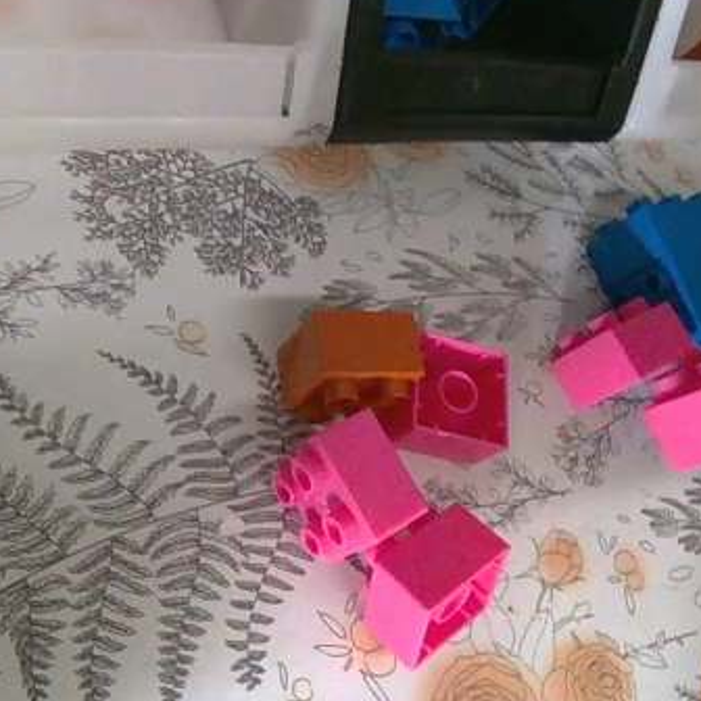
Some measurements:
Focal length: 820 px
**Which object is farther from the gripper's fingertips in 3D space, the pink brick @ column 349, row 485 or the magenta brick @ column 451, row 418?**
The magenta brick

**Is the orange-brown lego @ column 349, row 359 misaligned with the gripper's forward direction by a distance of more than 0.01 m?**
Yes

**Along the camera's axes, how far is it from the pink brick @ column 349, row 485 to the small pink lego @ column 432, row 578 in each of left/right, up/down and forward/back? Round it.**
0.02 m to the right, 0.02 m down and 0.00 m back

